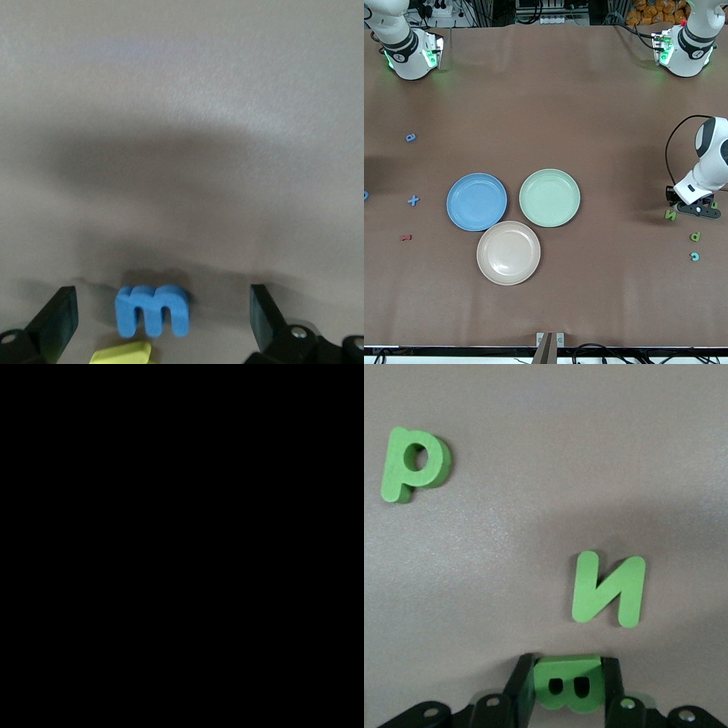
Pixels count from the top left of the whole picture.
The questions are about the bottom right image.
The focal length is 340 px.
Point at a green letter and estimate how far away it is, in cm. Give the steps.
Pixel: (567, 683)
Edge pixels: (568, 656), (568, 707)
Apparent span = 707 - 656 = 51 px
Actual span ≈ 2.3 cm
Distance = focal length * actual span / apparent span = 340 * 2.3 / 51 = 15.3 cm
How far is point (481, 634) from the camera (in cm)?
15.6
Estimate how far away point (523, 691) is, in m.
0.14
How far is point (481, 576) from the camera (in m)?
0.15
